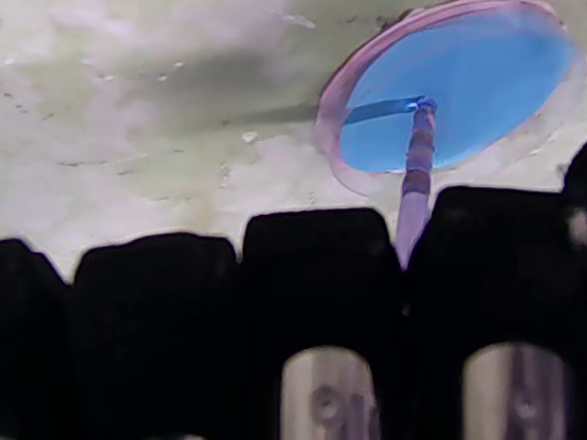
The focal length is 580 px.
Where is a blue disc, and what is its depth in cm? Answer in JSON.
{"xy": [487, 60], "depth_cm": 18.3}
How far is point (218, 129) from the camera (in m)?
0.182
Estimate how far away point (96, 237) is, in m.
0.216
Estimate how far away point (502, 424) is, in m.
0.054
